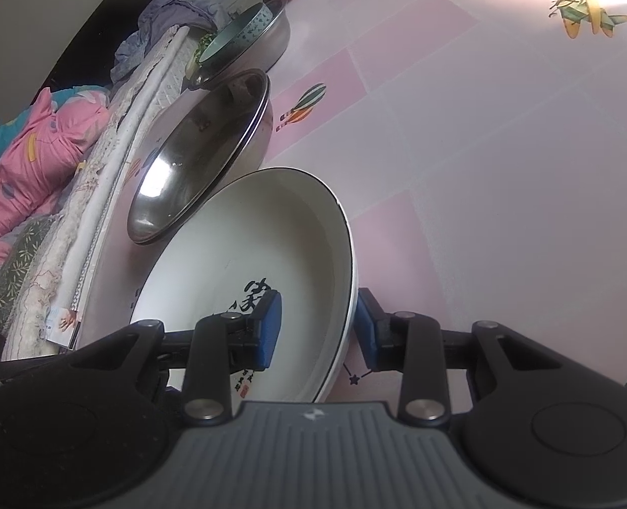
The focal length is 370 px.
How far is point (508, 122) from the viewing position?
0.166 m

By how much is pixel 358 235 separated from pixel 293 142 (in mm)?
122

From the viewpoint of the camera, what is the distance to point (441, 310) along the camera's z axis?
15.1 cm

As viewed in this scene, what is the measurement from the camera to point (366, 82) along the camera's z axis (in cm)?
26.3

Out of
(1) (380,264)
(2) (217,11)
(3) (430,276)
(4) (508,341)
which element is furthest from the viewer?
(2) (217,11)

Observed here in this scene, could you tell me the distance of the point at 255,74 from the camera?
12.35 inches

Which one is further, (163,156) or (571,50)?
(163,156)

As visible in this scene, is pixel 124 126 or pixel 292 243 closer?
pixel 292 243

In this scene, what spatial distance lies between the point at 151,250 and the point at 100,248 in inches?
13.69

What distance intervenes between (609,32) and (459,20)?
4.73 inches

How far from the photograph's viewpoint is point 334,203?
15.2 cm

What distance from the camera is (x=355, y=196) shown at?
215mm

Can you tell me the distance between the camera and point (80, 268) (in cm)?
57.4

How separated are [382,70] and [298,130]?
83 millimetres

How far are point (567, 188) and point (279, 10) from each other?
36.6 centimetres

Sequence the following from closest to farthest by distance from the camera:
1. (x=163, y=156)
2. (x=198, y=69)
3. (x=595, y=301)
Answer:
1. (x=595, y=301)
2. (x=163, y=156)
3. (x=198, y=69)

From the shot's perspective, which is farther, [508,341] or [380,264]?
[380,264]

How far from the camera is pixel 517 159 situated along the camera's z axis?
0.510 feet

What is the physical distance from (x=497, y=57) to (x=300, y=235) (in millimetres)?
162

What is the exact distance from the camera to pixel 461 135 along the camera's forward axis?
0.184 meters

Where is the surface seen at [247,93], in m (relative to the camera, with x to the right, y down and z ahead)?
(-0.062, -0.149, 0.325)

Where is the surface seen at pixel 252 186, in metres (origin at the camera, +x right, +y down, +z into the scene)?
(-0.034, -0.038, 0.207)

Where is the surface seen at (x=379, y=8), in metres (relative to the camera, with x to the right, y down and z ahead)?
(0.066, -0.241, 0.311)
